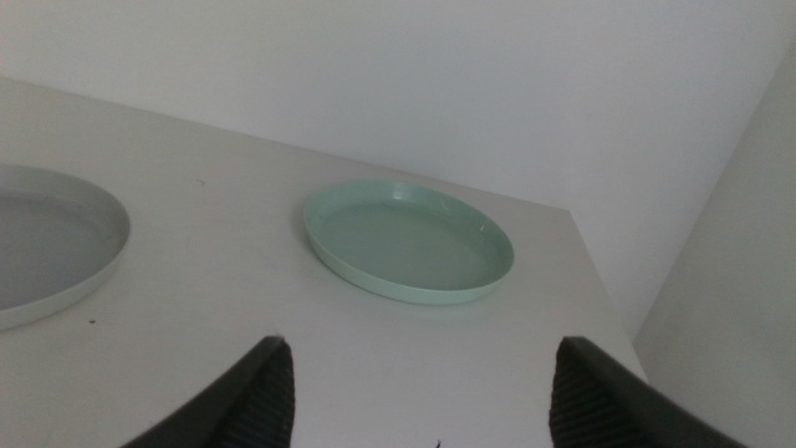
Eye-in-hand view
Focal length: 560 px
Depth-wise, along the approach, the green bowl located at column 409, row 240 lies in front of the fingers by 37.6 centimeters.
